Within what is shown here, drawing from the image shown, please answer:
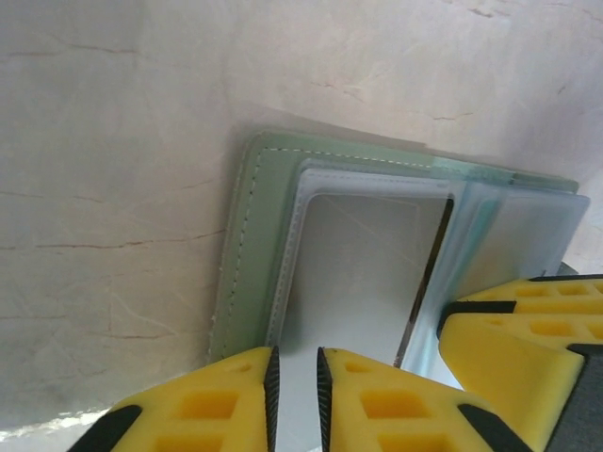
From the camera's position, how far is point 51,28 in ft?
0.176

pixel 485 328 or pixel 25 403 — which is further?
pixel 485 328

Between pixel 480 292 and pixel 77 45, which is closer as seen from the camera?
pixel 77 45

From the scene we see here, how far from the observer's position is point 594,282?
0.126 m

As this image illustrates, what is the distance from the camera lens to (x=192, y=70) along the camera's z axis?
0.066 metres

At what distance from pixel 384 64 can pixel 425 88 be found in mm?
16

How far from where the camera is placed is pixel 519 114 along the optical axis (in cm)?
12.2

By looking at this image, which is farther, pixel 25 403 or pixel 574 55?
pixel 574 55

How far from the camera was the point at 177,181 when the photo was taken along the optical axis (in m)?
0.072

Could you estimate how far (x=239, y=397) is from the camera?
0.217 ft

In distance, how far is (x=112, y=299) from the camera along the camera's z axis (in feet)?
0.246

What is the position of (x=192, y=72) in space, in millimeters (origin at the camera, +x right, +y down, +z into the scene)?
(-18, -28, 66)

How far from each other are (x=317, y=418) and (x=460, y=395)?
0.211ft

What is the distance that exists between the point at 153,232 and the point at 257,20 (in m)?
0.045

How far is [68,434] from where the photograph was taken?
82 mm

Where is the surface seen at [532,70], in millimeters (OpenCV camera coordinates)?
(75, -50, 116)

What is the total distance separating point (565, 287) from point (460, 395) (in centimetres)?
8.9

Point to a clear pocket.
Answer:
(363, 265)
